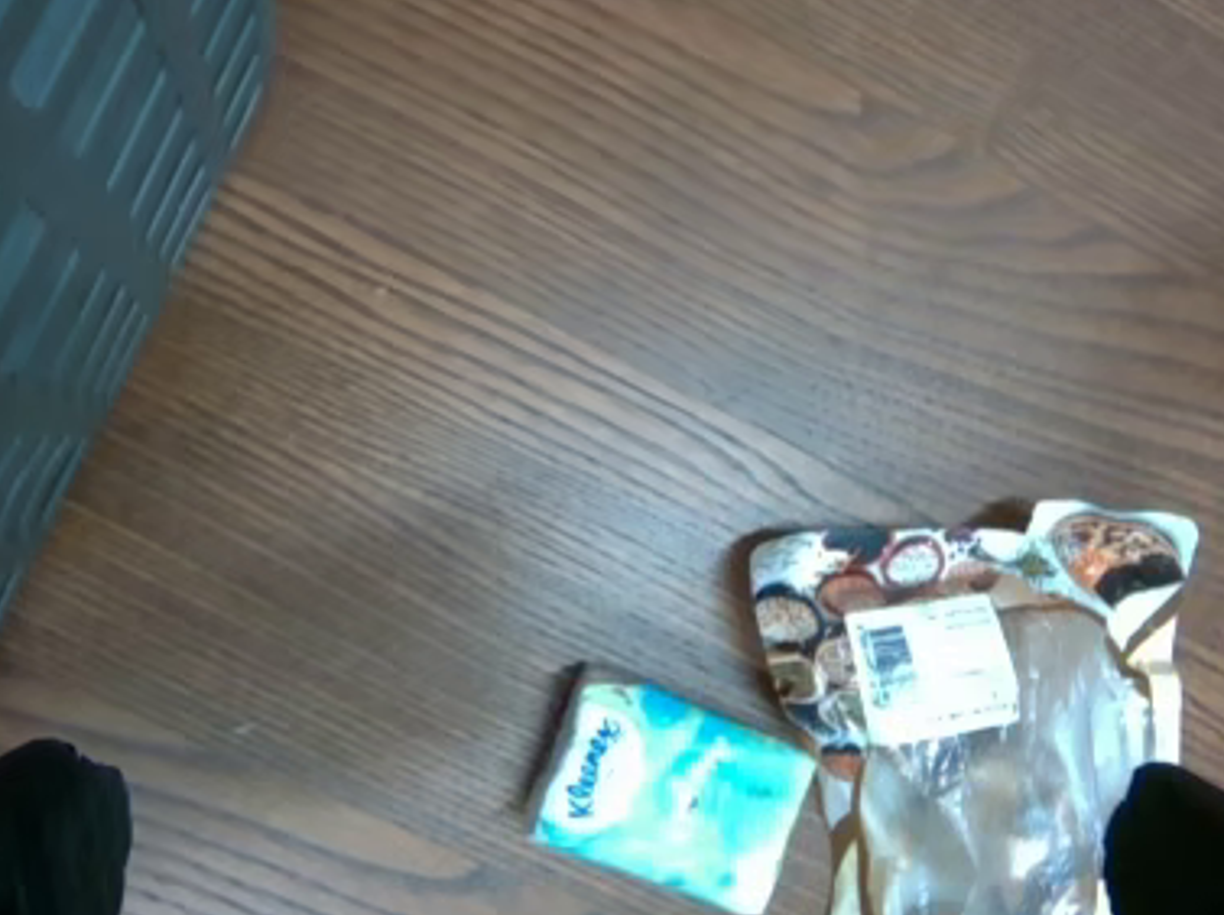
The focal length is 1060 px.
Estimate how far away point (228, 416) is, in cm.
32.3
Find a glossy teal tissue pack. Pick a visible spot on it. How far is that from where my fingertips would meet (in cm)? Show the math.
Where the fingertips would meet: at (594, 808), depth ~ 9.5 cm
Glossy teal tissue pack: at (670, 790), depth ~ 30.9 cm
Forward = object depth - fingertip depth = 30.9 - 9.5 = 21.4 cm
Right of the fingertips ~ 2.0 cm
Down from the fingertips ~ 7.1 cm
Distance = sqrt(forward**2 + right**2 + down**2) = sqrt(21.4**2 + 2.0**2 + 7.1**2) = 22.6 cm
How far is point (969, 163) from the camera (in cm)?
37.1
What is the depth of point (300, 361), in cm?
32.8
